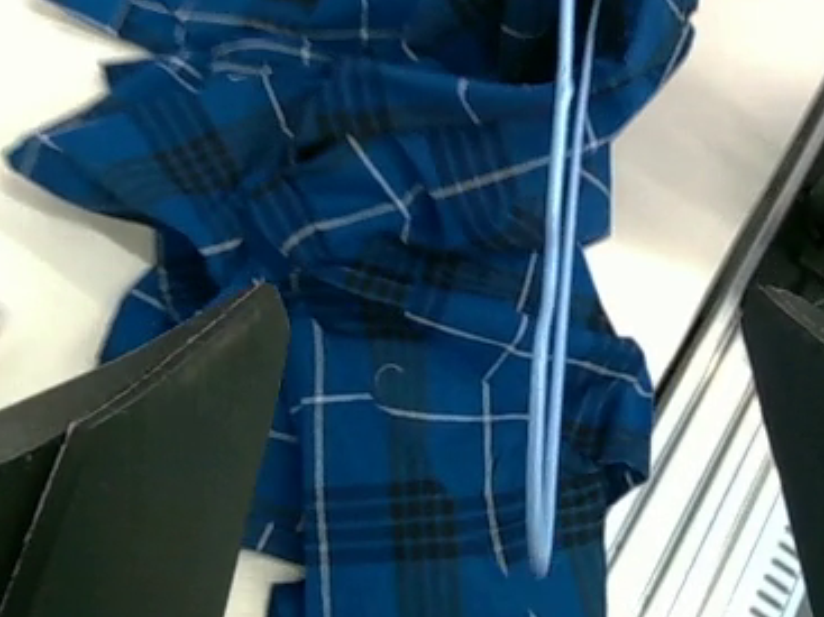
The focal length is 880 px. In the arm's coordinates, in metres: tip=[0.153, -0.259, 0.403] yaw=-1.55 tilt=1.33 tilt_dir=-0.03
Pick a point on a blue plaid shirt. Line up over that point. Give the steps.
Blue plaid shirt: pixel (324, 131)
Spot straight below the gripper: (375, 510)
Error right in the picture ≈ -0.046 m
Error up in the picture ≈ 0.174 m
Picture right, in the arm's axes = (cos(yaw), sin(yaw)) = (cos(-1.55), sin(-1.55)) = (0.021, -1.000)
Picture up, in the arm's axes = (-sin(yaw), cos(yaw)) = (1.000, 0.021)
Move = error right * picture right + error up * picture up = -0.046 * (0.021, -1.000) + 0.174 * (1.000, 0.021) = (0.173, 0.050) m
Target = tip + move = (0.153, -0.259) + (0.173, 0.050) = (0.326, -0.209) m
Distance to move = sqrt(0.173^2 + 0.050^2) = 0.180 m
Lined up before moving (within 0.02 m)? 0.180 >= 0.02, so no
